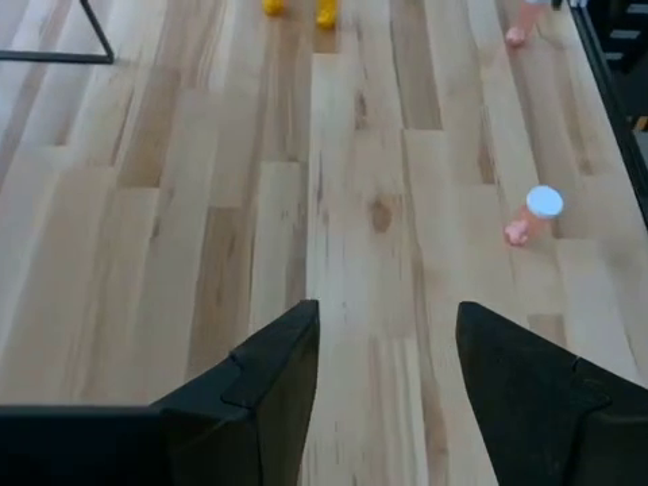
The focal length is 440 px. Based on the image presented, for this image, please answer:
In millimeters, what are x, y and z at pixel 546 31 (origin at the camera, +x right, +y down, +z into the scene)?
(261, -248, 493)

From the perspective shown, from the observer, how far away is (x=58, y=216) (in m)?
0.387

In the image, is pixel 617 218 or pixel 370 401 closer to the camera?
pixel 370 401

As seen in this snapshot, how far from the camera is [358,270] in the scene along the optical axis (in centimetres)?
36.6

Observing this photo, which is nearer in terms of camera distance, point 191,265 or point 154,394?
point 154,394

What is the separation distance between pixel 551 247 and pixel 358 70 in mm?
264

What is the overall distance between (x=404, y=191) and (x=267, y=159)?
0.130 metres

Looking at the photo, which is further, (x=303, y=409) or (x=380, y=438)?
(x=380, y=438)

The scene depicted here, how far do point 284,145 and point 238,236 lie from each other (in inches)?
4.05

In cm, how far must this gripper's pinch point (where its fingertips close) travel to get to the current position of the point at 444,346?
25.1

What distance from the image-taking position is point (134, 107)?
438 mm

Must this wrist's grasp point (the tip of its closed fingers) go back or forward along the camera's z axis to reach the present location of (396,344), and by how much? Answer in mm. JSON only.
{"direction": "forward", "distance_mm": 232}

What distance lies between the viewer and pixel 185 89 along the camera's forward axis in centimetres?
44.8

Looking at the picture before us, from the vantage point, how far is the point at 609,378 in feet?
0.213

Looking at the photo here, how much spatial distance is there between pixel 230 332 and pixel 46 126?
27.2 centimetres

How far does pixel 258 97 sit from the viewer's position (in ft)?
1.458

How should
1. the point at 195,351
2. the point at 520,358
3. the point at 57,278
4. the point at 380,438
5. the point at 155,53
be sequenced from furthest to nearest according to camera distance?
the point at 155,53
the point at 57,278
the point at 195,351
the point at 380,438
the point at 520,358

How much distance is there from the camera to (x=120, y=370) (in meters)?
0.333

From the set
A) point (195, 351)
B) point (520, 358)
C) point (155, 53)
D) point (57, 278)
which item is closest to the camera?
point (520, 358)

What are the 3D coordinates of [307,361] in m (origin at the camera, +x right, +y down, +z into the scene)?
(-0.003, 0.023, 0.087)

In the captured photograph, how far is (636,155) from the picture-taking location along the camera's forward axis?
1.363ft

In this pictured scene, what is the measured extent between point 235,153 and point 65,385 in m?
0.232

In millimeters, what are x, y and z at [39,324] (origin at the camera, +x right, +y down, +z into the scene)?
(-216, 62, 347)

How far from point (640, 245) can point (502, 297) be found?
0.146m

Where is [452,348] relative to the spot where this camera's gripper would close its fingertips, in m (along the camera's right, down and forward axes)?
(0.084, 0.064, 0.230)

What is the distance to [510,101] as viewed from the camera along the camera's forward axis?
0.446 meters

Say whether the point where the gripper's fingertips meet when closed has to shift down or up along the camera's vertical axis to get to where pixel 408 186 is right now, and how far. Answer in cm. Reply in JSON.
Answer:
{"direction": "up", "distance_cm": 7.2}
